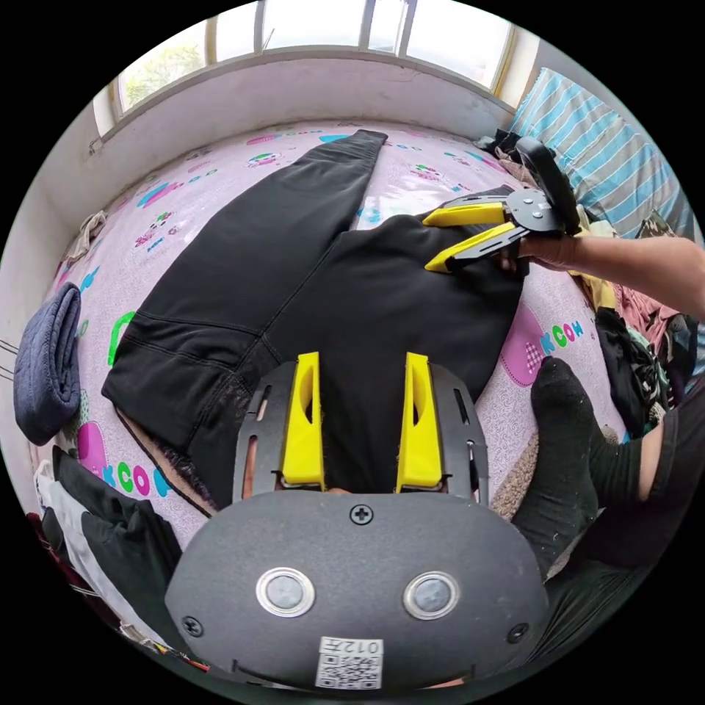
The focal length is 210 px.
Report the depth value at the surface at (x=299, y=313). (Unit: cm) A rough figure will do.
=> The range from the camera to the surface at (x=299, y=313) is 20 centimetres.
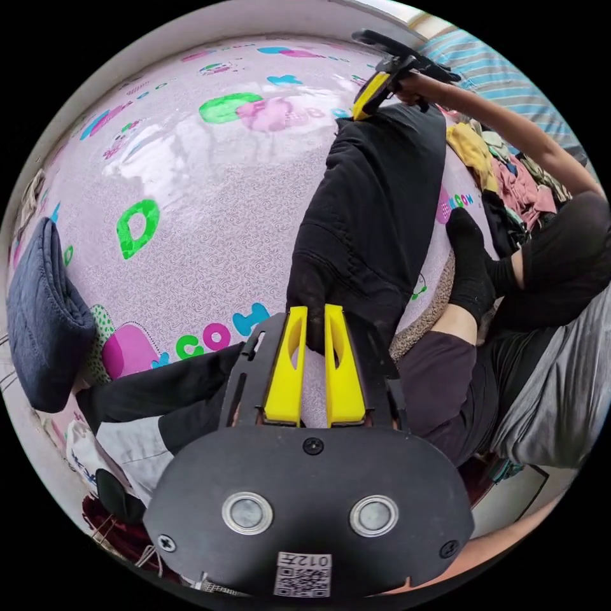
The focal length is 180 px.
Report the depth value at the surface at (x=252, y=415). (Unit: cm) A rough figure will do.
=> The range from the camera to the surface at (x=252, y=415) is 6 centimetres.
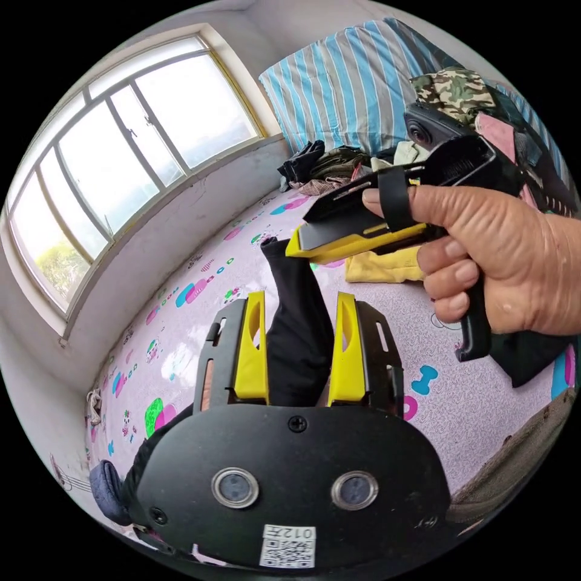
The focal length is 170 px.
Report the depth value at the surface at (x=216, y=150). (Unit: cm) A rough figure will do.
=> The range from the camera to the surface at (x=216, y=150) is 129 centimetres.
